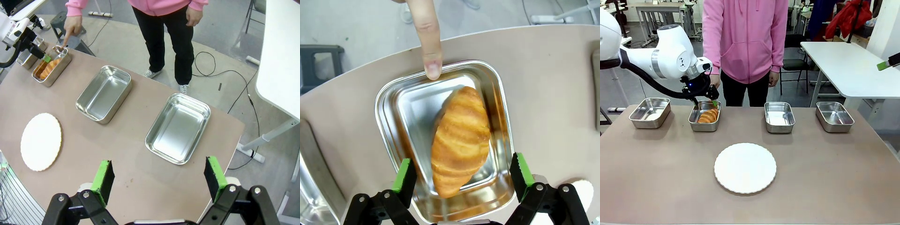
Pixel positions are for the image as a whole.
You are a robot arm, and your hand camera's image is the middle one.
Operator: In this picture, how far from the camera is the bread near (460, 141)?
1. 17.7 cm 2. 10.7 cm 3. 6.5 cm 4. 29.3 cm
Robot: 1.
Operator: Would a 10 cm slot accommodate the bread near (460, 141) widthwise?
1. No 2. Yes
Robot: 2.
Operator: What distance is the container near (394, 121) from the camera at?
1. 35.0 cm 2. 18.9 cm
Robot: 2.
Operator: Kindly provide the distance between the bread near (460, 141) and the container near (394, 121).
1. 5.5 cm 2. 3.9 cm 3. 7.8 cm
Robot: 3.
